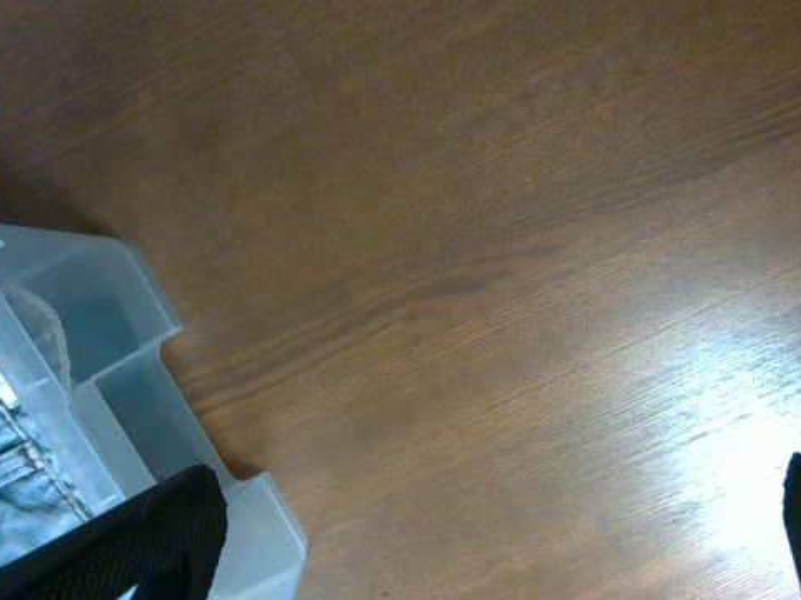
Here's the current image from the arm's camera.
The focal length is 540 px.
Operator: Which way is the denim at pixel x=15, y=502 from the gripper, left or right? Tell me briefly.
Robot: Pretty sure it's left.
Operator: how much further does the gripper need to advance to be level with the denim at pixel x=15, y=502
Tell me briefly.
Robot: That'd be 0.106m.
Operator: In the gripper's own frame, what's the up/down move from the current aim to the denim at pixel x=15, y=502? Tell me briefly.
Robot: Target offset 0.111m down.
